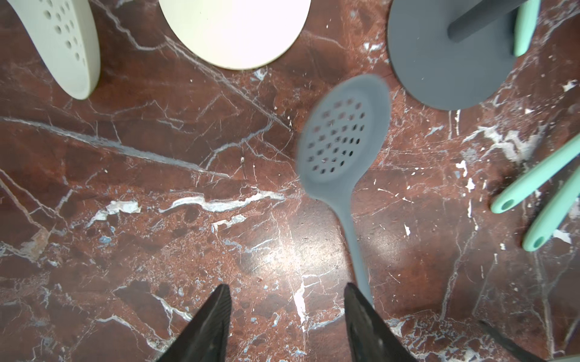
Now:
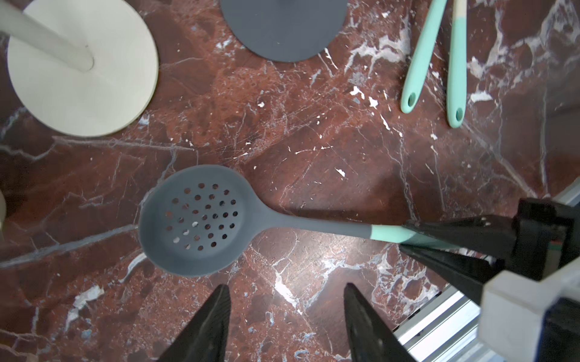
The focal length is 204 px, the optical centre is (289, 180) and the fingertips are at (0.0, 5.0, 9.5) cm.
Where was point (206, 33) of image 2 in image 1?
[361, 27]
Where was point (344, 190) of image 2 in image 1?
[400, 248]
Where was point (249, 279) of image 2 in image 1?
[275, 275]
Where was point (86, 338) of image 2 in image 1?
[103, 244]
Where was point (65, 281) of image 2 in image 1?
[108, 181]
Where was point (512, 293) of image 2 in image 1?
out of view
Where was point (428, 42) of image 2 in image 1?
[554, 165]
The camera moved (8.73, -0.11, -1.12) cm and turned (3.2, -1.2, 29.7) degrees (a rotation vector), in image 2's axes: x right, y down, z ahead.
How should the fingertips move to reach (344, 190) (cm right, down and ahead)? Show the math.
In image 1: (400, 248)
Lens distortion: small
Corrected for the turn = (400, 248) rotated by (-3.2, 1.2, -29.7) degrees = (429, 194)
Disparity in x = 429 − 344 = 85 px
Pixels from centre = 429 − 289 = 140 px
Depth = (focal length × move right − pixels from centre × move ahead) / disparity = (204 × 8.73 − 140 × (-1.12)) / 85 = (1780.92 − (-156.8)) / 85 = 1937.72 / 85 = 22.8 cm
Right of the camera = (x − centre x) × depth / focal length = (344 − 289) × 22.8 / 204 = 6.1 cm
Down from the camera = (y − centre y) × depth / focal length = (190 − 180) × 22.8 / 204 = 1.1 cm
Offset = (right, down, depth) − fingertips = (6.1, 1.1, 22.8) − (0.0, 5.0, 9.5) = (6.1, -3.9, 13.3) cm
Between the fingers? no
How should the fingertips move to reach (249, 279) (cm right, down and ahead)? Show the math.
In image 1: (275, 275)
Lens distortion: small
Corrected for the turn = (275, 275) rotated by (-3.2, 1.2, -29.7) degrees = (332, 282)
Disparity in x = 332 − 249 = 83 px
Pixels from centre = 332 − 289 = 43 px
Depth = (focal length × move right − pixels from centre × move ahead) / disparity = (204 × 8.73 − 43 × (-1.12)) / 83 = (1780.92 − (-48.16)) / 83 = 1829.08 / 83 = 22.0 cm
Right of the camera ≈ -4.3 cm
Down from the camera ≈ 10.1 cm
Offset = (right, down, depth) − fingertips = (-4.3, 10.1, 22.0) − (0.0, 5.0, 9.5) = (-4.3, 5.1, 12.5) cm
Between the fingers? no
